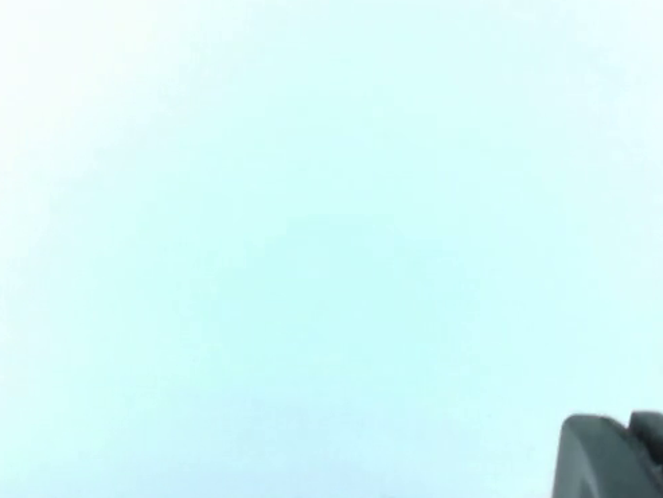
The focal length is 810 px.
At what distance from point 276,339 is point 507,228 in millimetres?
202

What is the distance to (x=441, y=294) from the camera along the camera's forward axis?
647 millimetres

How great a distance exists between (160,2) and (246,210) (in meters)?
0.164

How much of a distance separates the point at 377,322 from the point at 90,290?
0.733 feet

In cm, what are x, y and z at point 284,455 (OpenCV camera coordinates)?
(-3.8, 16.6, 64.8)

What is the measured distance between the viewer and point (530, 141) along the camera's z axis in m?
0.641

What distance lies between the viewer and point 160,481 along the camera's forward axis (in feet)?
2.090

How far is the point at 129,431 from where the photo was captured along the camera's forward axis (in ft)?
2.066

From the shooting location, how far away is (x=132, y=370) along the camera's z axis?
62.5 cm

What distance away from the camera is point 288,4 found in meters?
0.608

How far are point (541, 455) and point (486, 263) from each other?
168mm

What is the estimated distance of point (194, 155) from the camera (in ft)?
2.010

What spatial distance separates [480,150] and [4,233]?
0.367 metres

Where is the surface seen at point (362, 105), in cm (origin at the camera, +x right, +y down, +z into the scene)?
(2.3, -10.9, 62.3)

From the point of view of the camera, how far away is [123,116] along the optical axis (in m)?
0.604

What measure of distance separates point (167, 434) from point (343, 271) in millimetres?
189

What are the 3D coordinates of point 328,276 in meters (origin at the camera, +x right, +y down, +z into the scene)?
(-0.002, 0.022, 0.635)

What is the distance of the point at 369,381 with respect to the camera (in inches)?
25.53
